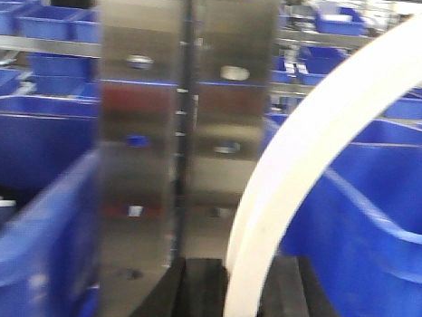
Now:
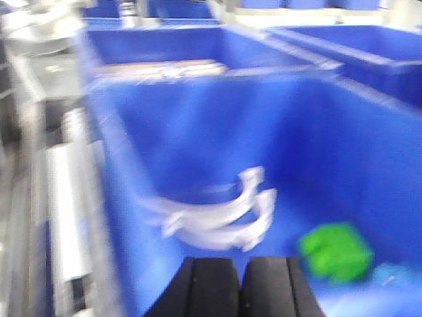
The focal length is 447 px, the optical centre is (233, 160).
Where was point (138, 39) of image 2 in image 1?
hidden
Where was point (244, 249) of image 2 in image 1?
hidden
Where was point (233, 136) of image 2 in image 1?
[394, 195]
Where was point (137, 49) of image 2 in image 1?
hidden
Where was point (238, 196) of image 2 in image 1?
hidden
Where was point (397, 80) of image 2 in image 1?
out of view
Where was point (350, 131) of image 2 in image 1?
out of view
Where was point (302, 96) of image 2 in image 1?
out of view
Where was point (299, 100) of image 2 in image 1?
out of view
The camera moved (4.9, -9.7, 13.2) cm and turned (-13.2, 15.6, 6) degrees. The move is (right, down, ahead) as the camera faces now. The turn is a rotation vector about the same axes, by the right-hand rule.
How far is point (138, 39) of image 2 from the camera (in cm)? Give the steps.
In image 1: hidden, so can't triangulate
Depth ≈ 92.9 cm
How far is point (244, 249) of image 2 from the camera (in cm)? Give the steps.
In image 1: hidden, so can't triangulate
Depth ≈ 49.3 cm
